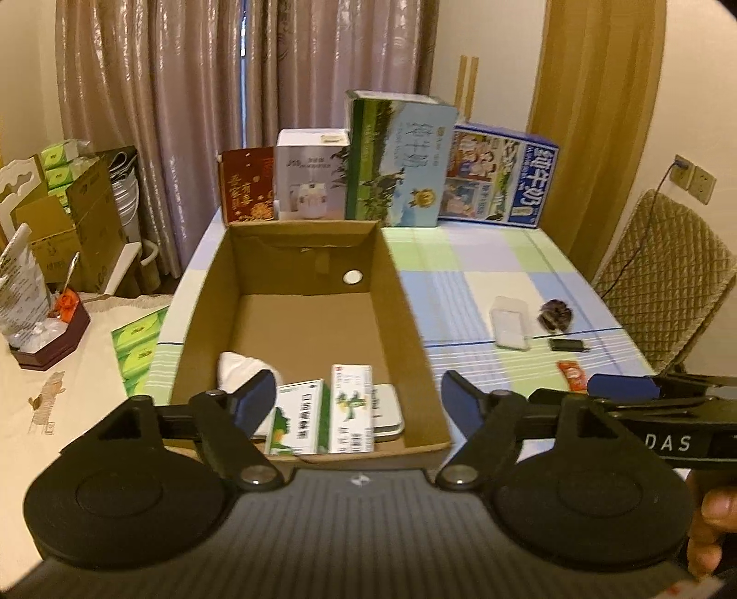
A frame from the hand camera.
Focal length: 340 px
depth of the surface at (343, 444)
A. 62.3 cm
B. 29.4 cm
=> B.
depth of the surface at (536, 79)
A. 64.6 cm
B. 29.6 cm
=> A.
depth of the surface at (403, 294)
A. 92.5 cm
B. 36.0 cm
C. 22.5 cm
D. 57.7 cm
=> B.
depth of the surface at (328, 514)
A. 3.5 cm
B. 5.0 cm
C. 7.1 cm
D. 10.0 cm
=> B.
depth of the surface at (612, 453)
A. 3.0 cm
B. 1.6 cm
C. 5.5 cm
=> C.
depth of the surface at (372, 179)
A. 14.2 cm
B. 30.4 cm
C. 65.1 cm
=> C.
